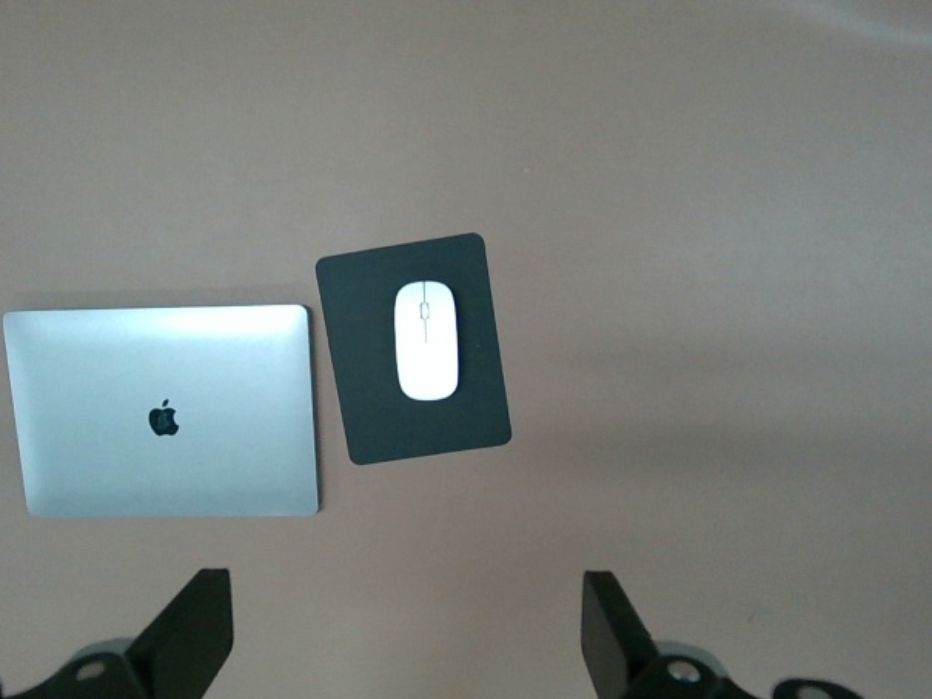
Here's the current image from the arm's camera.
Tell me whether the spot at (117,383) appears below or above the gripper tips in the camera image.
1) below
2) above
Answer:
2
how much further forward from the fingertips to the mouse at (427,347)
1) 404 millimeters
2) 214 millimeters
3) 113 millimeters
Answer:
1
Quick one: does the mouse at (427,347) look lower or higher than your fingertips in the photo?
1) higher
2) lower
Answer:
1
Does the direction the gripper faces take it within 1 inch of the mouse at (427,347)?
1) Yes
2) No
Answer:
2
